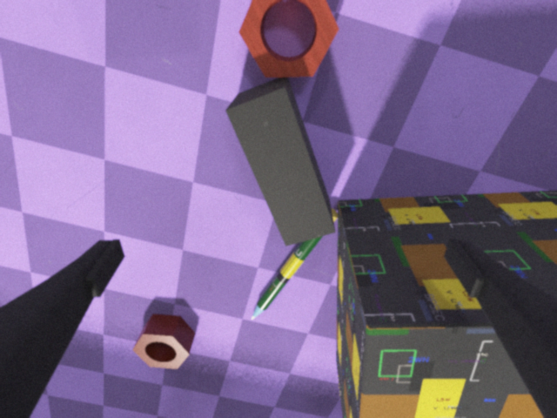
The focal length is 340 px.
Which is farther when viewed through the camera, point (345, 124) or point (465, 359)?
point (345, 124)

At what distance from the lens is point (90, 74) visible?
0.495ft

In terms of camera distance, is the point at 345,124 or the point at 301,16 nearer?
the point at 301,16

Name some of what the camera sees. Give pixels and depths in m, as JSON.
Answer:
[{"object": "pen", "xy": [287, 272], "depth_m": 0.193}, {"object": "block", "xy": [282, 160], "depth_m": 0.134}, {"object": "nut", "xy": [288, 64], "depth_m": 0.129}]

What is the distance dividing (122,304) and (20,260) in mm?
65

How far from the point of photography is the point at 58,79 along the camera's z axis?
153 millimetres

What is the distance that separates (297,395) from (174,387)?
0.317ft

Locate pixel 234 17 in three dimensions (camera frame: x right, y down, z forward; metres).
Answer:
(-0.018, -0.078, 0.137)

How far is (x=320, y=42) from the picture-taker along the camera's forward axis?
0.411ft

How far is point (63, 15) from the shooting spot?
140 millimetres

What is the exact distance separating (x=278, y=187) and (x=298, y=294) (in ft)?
0.31

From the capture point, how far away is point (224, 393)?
0.873 ft

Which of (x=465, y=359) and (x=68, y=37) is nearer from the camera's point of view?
(x=465, y=359)

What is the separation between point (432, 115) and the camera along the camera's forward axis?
15.3cm

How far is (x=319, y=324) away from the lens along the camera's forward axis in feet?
0.73

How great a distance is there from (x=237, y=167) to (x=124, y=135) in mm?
57

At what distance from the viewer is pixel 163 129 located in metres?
0.16

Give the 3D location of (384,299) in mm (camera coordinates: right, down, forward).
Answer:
(36, 30, 114)
